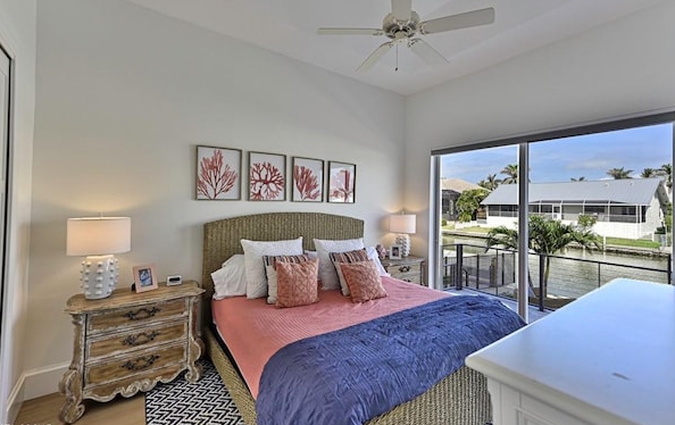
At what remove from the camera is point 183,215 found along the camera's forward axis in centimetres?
287

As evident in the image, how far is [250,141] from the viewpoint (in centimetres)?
322

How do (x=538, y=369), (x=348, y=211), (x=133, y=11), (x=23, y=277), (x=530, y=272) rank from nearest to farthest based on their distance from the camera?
(x=538, y=369) < (x=23, y=277) < (x=133, y=11) < (x=530, y=272) < (x=348, y=211)

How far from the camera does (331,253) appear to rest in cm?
303

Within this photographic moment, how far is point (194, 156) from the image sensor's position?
2.92 meters

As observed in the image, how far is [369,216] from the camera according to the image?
4195 millimetres

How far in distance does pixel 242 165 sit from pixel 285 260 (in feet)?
3.75

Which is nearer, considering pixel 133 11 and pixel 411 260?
pixel 133 11

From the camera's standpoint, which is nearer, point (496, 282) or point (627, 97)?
point (627, 97)

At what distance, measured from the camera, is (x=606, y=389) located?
59cm

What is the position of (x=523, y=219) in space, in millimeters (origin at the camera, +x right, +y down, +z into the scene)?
(2018, 80, 3311)

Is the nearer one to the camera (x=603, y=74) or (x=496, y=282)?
(x=603, y=74)

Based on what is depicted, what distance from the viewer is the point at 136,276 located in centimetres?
247

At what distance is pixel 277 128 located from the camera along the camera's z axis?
3392 mm

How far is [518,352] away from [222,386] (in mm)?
2381

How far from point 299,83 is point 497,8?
204 centimetres

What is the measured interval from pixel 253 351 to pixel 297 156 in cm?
223

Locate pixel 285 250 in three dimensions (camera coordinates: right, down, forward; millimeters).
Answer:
(-492, 365, 2968)

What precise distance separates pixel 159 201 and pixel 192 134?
0.69 m

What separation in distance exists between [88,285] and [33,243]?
0.58 metres

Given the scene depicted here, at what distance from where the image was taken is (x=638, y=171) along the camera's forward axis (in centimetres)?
262

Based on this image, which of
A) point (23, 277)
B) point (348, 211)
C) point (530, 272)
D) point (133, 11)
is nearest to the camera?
point (23, 277)

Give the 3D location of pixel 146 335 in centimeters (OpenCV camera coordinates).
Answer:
(-140, 90, 229)
